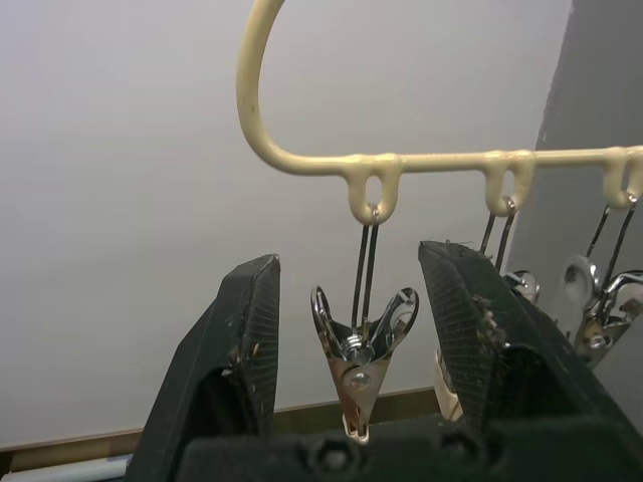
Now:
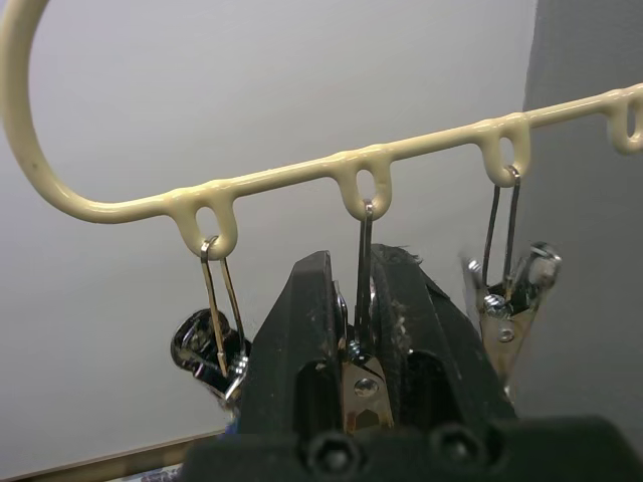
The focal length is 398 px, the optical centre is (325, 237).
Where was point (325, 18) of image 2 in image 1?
[356, 23]
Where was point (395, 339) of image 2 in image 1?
on the gripper
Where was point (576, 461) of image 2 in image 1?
on the gripper
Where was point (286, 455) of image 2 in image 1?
on the gripper
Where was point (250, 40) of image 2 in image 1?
[280, 36]
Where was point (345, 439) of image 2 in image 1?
on the gripper
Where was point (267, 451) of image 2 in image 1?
on the gripper
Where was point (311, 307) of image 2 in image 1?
on the gripper
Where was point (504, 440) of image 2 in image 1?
on the gripper
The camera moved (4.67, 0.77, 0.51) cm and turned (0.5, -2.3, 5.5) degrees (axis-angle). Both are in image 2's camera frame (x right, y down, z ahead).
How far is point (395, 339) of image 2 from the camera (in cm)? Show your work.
In image 1: it moves with the camera, so can't triangulate
Depth ≈ 6.7 cm
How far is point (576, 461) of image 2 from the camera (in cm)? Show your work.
In image 1: it moves with the camera, so can't triangulate
Depth ≈ 4.3 cm
